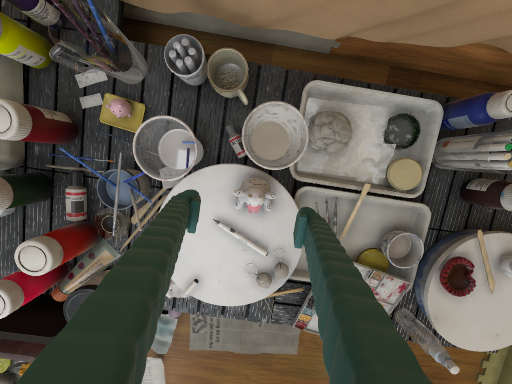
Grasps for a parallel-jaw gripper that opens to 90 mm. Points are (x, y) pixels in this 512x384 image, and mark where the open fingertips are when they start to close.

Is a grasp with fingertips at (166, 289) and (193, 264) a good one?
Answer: No

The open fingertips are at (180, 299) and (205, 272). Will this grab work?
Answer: Yes

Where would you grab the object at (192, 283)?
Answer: [[185, 279], [198, 290]]

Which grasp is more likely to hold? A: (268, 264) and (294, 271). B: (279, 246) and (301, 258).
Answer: A

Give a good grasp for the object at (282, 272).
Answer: [[269, 264], [291, 275]]

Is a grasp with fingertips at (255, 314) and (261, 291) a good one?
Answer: No

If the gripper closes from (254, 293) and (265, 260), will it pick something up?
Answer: Yes

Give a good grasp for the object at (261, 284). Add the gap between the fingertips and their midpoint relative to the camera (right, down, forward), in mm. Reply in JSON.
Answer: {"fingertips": [[260, 289], [264, 266]], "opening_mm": 49, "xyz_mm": [13, 173, 480]}

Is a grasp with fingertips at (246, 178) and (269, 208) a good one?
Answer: Yes

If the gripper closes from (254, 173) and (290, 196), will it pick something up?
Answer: No

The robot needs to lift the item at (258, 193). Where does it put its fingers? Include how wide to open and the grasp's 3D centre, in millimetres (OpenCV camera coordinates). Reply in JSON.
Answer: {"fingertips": [[229, 195], [280, 190]], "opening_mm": 90, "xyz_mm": [-2, 2, 417]}

